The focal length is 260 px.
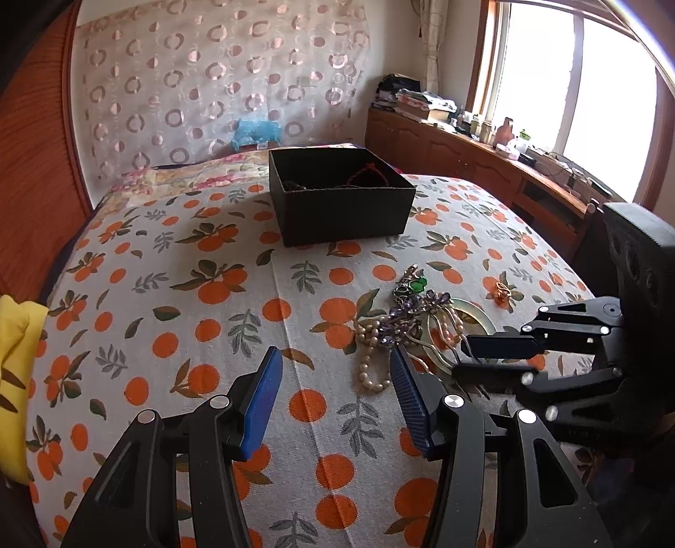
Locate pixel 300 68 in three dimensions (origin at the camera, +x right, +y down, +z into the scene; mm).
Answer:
(-279, -1653, 1437)

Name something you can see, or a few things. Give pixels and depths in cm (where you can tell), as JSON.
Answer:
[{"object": "red cord", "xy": [367, 173]}, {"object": "orange-print bedspread", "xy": [168, 303], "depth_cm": 17.4}]

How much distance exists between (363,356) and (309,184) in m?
0.229

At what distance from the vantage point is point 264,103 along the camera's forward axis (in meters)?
1.574

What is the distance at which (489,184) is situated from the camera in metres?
1.171

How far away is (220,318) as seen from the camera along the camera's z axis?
0.172 metres

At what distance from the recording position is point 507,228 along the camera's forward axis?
0.327m

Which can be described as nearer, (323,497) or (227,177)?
(323,497)

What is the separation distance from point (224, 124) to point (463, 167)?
1.699m

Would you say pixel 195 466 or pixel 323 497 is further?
pixel 323 497

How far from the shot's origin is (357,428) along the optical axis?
13.0 cm

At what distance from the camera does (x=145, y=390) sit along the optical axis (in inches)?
4.84

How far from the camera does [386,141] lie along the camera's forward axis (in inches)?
72.70

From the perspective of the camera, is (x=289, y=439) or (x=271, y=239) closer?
(x=289, y=439)

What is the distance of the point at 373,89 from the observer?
5.750 ft

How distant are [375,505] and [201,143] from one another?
215.9 centimetres

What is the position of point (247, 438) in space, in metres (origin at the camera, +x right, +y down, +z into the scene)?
(-0.027, 0.047, 0.067)

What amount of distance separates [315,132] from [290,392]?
217.1cm
